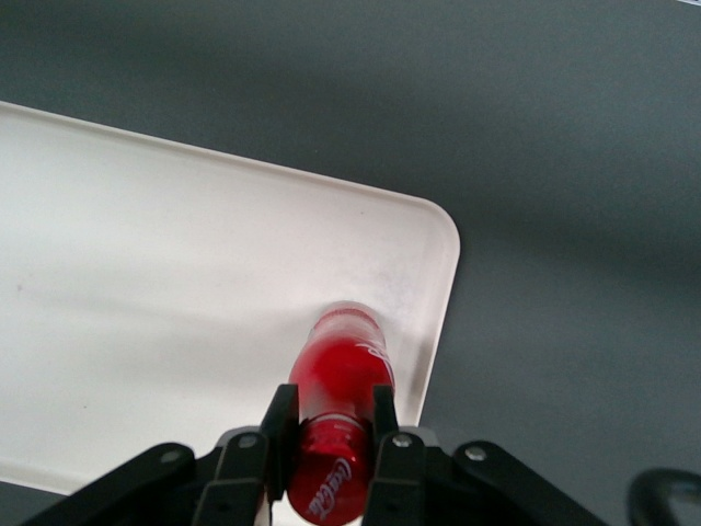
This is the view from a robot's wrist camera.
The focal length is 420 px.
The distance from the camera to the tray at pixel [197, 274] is 30.8 cm.
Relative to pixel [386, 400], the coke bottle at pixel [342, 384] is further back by 3.1 cm.
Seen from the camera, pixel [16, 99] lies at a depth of 30.3 cm.
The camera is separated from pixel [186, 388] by 31.1 cm.
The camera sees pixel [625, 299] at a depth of 31.3 cm.
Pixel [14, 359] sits 30.8 cm from the camera.
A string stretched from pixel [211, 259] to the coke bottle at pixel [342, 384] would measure 18.1 cm.
